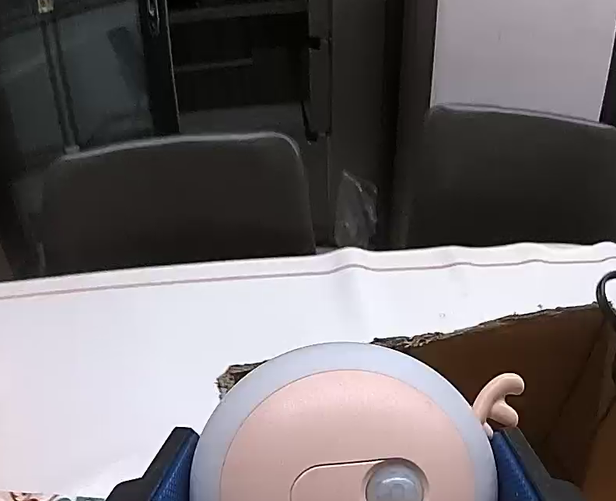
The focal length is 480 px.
[INFO] distance from camera to the surface at (x=527, y=51): 117 cm
[INFO] distance from camera to the surface at (x=104, y=231): 58 cm
[INFO] distance from camera to the surface at (x=544, y=393): 27 cm
[INFO] distance from camera to the surface at (x=325, y=305): 48 cm
[INFO] distance from camera to the surface at (x=206, y=212): 58 cm
[INFO] distance from camera to the surface at (x=155, y=492): 8 cm
